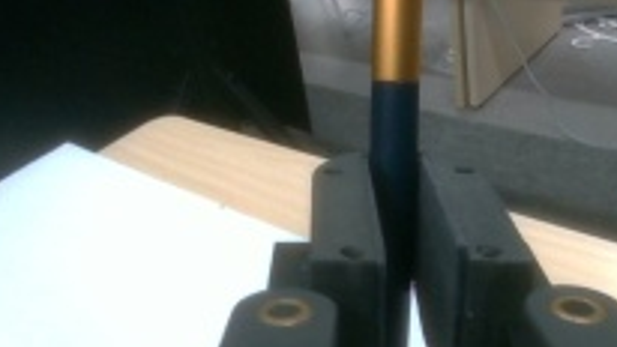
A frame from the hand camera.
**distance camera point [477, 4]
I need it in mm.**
approximately 1567mm

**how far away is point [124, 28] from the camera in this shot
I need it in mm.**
approximately 1347mm

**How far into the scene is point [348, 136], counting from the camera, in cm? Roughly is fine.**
approximately 176cm

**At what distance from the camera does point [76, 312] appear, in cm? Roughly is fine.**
approximately 38cm

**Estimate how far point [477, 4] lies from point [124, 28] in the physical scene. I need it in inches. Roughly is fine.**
approximately 33in

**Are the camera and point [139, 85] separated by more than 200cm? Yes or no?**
no

